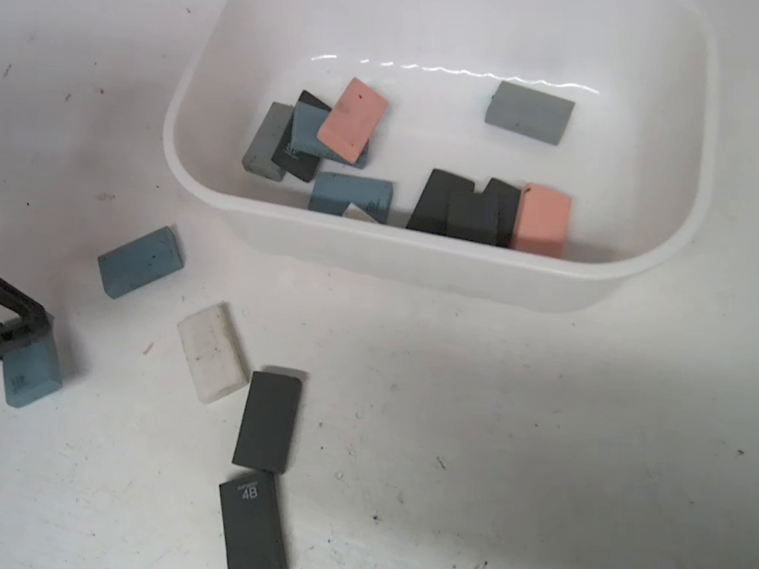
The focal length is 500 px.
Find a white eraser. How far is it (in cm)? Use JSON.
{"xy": [207, 338], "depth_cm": 26.6}
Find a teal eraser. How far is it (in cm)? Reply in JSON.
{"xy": [29, 366], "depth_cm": 26.7}
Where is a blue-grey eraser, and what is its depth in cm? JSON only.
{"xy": [143, 260], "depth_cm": 28.8}
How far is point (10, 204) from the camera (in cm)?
32.9
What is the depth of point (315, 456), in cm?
24.8
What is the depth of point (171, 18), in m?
0.372
